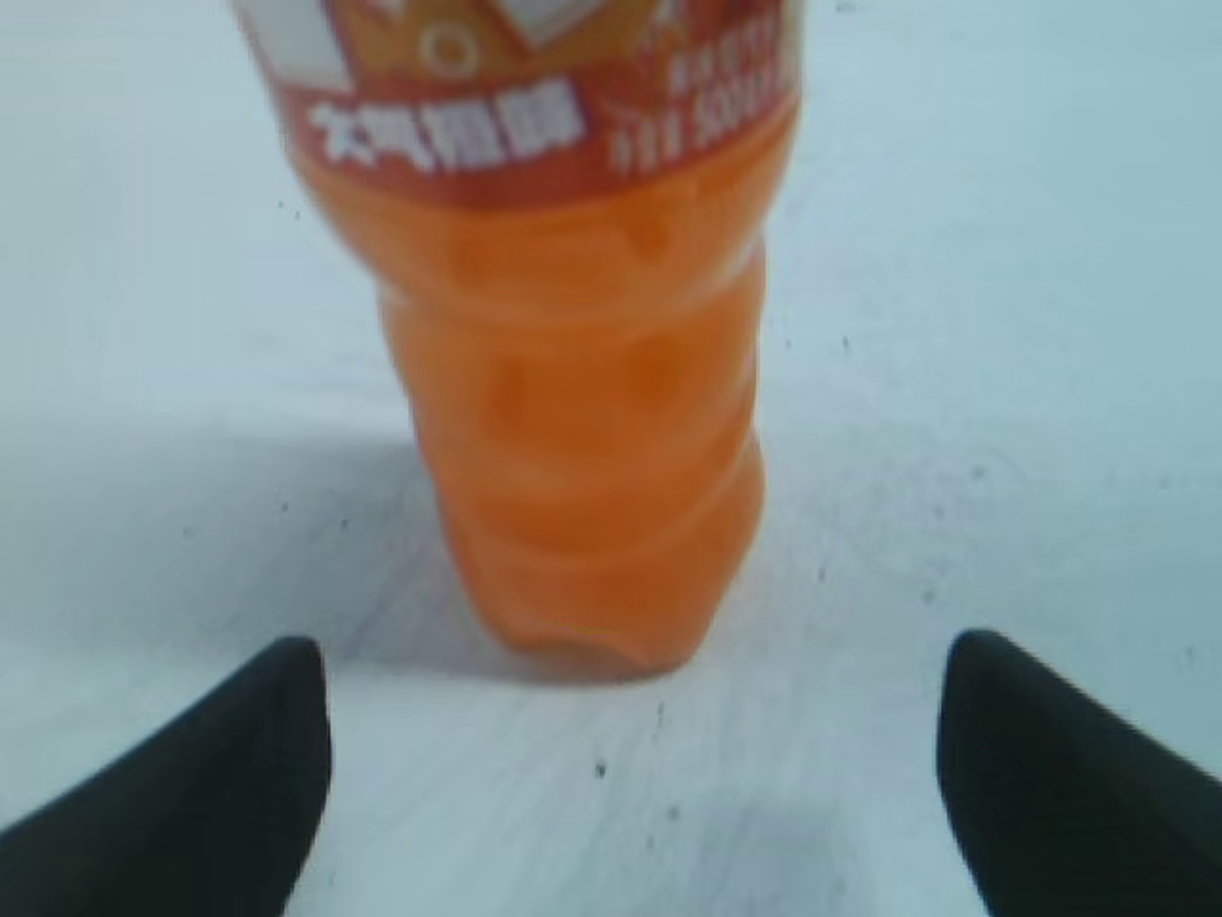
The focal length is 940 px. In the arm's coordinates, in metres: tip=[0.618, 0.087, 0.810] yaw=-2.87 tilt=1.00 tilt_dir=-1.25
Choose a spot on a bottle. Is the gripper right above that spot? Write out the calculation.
Bottle: pixel (548, 172)
Where the gripper would land: (650, 813)
Gap right in the image ≈ -0.004 m
Gap up in the image ≈ 0.028 m
Image right, in the arm's axes = (cos(yaw), sin(yaw)) = (cos(-2.87), sin(-2.87)) = (-0.963, -0.268)
Image up, in the arm's axes = (-sin(yaw), cos(yaw)) = (0.268, -0.963)
Move = gap right × image right + gap up × image up = -0.004 × (-0.963, -0.268) + 0.028 × (0.268, -0.963) = (0.011, -0.026) m
New position = tip + move = (0.618, 0.087) + (0.011, -0.026) = (0.629, 0.061) m
Length of the move = √(0.011² + (-0.026)²) = 0.028 m
Lined up (within 0.02 m)? 0.028 ≥ 0.02, so no
